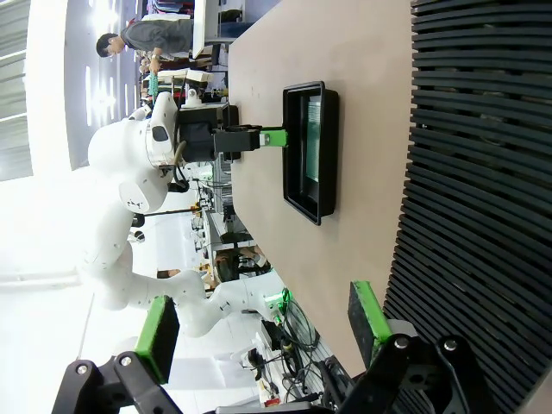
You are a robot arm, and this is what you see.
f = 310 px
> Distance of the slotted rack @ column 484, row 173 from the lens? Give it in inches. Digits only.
7.1
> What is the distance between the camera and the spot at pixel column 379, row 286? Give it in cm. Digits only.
34.6
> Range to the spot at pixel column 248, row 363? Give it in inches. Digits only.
52.1
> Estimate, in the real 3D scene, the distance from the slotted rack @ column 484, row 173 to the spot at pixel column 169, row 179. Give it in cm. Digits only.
48.0
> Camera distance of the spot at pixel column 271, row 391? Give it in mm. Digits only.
1253
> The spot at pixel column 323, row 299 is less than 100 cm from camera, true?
yep
